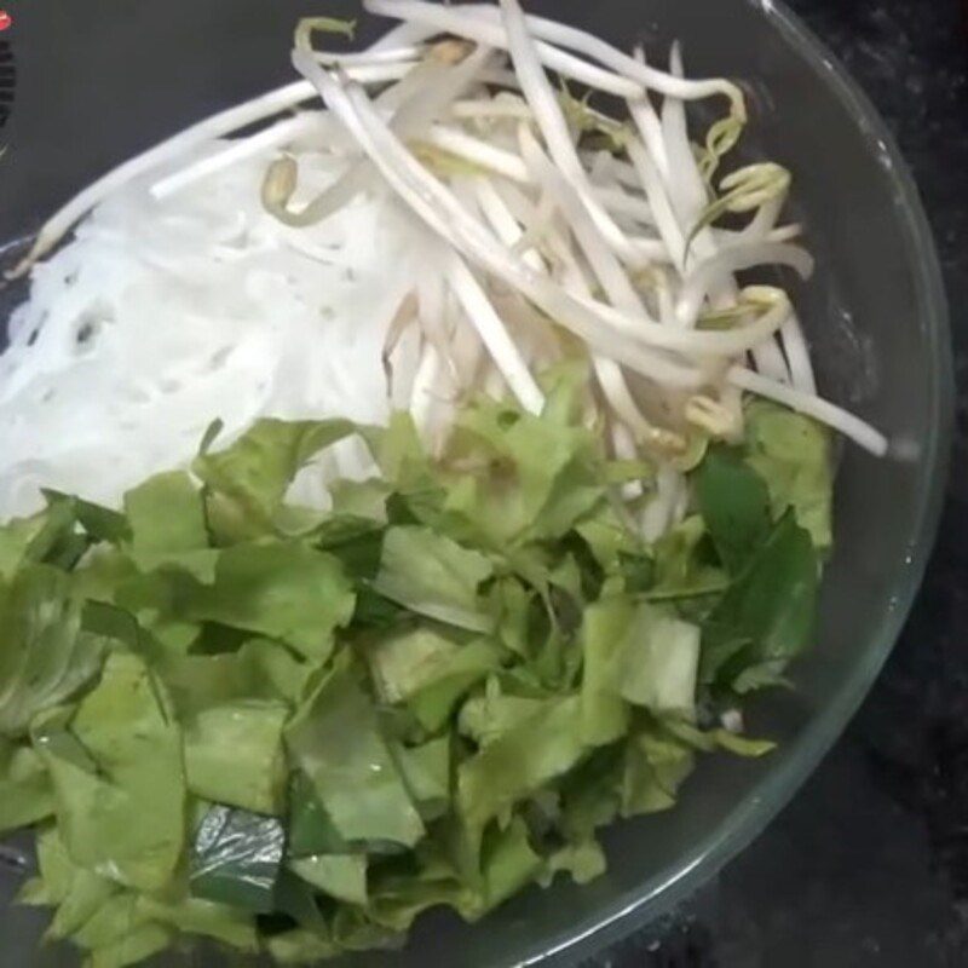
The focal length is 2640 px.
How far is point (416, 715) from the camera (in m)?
0.46
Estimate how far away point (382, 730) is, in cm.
45.6
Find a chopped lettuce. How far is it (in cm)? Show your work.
Pixel: (120, 776)
Endpoints: (108, 657), (132, 887)
Size in pixels = √((132 - 108)² + (887 - 657)²) = 231 px
Physical size ≈ 4.0 cm
Distance from the camera = focal length × physical size / size in pixels = 2640 × 4.0 / 231 = 45.7 cm
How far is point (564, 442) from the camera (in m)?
0.47
